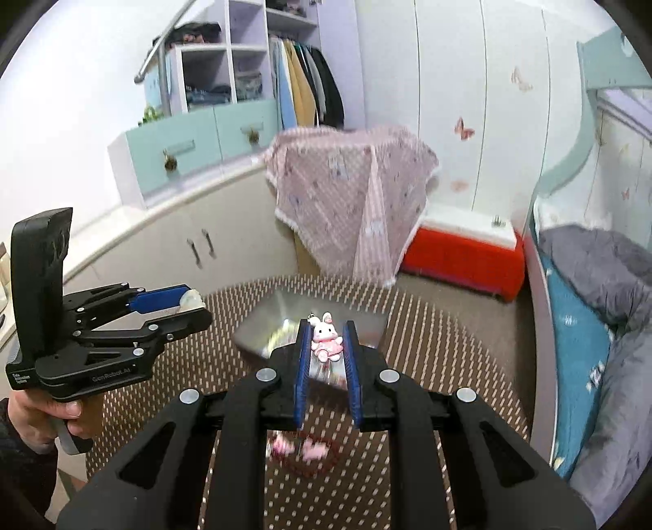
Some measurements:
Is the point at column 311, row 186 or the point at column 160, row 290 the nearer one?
point at column 160, row 290
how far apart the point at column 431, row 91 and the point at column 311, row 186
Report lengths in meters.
0.941
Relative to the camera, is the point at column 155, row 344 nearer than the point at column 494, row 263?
yes
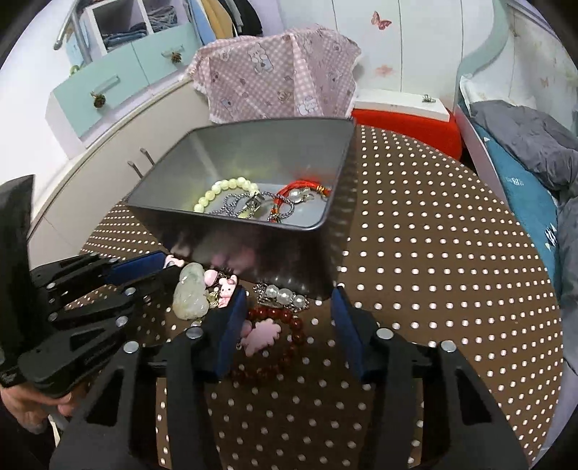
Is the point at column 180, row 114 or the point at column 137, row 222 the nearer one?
point at column 137, row 222
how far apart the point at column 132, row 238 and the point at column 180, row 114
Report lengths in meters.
0.773
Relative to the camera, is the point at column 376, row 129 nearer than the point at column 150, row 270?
no
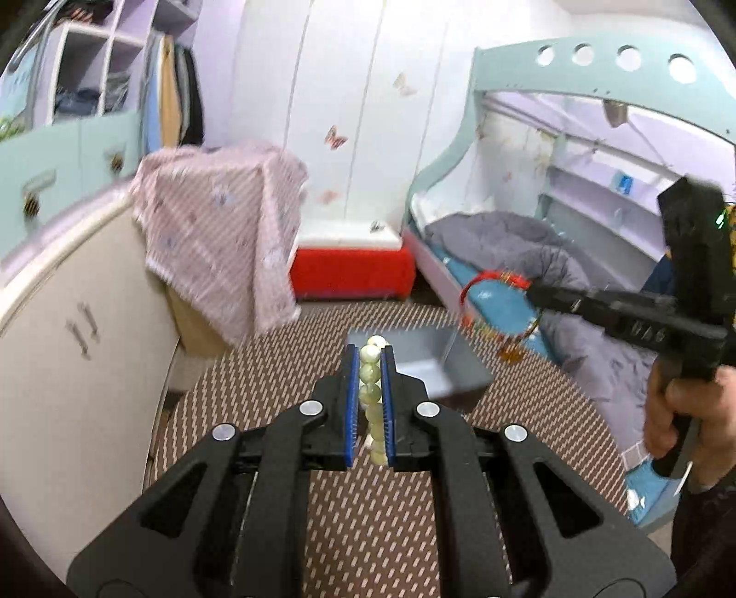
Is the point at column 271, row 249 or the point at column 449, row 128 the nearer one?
point at column 271, row 249
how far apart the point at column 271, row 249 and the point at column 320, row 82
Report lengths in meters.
1.036
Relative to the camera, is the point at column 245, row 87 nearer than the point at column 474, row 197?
yes
